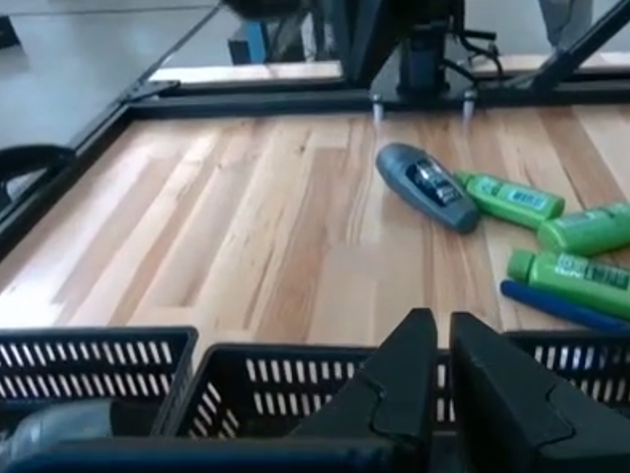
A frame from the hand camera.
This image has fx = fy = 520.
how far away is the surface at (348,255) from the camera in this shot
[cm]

43.4cm or so.

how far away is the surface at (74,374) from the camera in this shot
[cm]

33.6cm, roughly.

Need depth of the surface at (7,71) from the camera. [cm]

Estimated at 382.8cm.

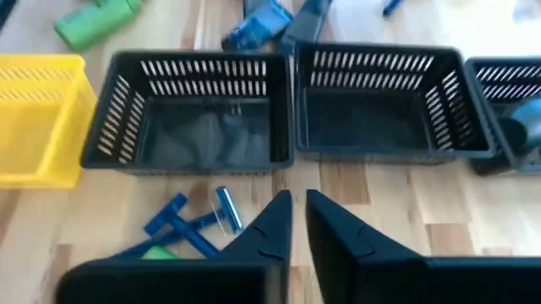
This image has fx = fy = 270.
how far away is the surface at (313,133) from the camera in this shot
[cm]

26.7cm or so.

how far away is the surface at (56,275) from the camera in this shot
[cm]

20.6cm, roughly.

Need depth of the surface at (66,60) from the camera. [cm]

Estimated at 22.8cm.

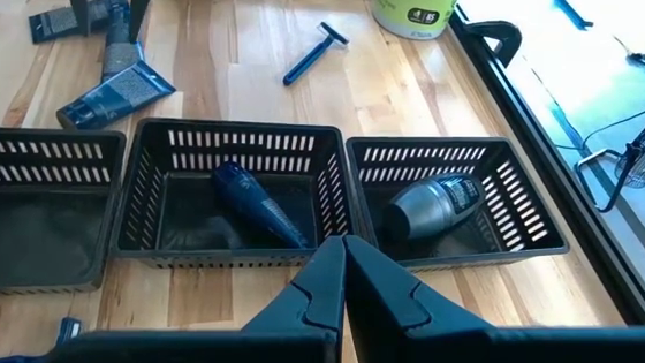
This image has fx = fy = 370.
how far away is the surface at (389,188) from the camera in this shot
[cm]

34.2cm or so.

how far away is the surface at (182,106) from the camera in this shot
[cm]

35.6cm, roughly.

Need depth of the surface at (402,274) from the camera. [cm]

Estimated at 7.8cm.

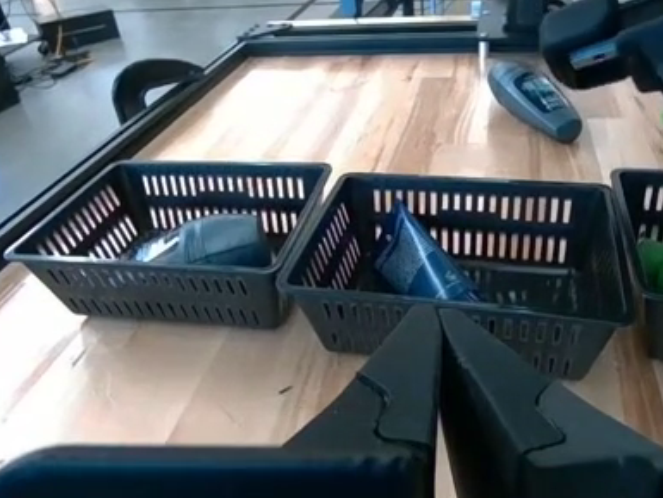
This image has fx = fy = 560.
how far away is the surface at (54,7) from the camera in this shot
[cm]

534.6cm or so.

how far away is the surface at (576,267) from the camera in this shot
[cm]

31.6cm, roughly.

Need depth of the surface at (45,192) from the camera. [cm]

Estimated at 45.9cm.

